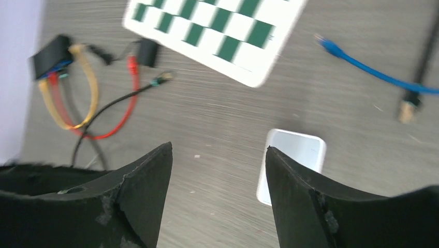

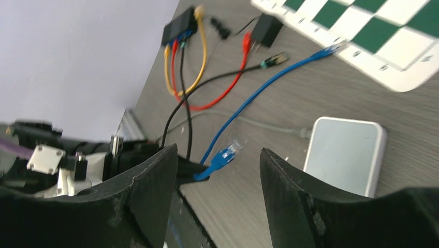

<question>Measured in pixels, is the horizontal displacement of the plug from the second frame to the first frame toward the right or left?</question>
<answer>Left.</answer>
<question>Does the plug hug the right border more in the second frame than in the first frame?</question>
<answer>Yes.</answer>
